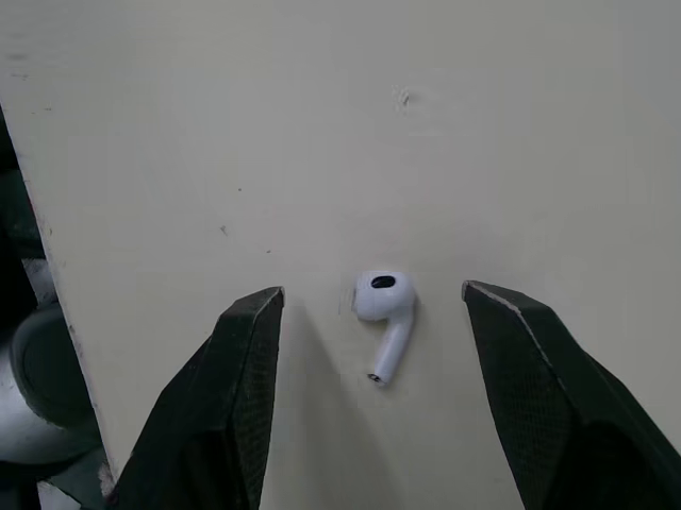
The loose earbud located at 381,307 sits 10.9 centimetres from the camera.
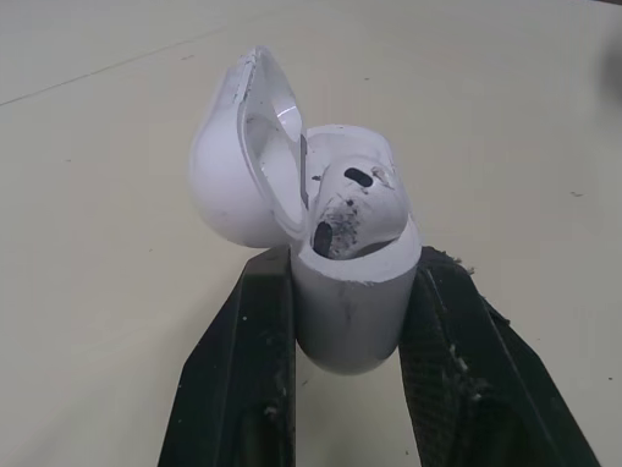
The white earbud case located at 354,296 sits 7.0 centimetres from the camera.
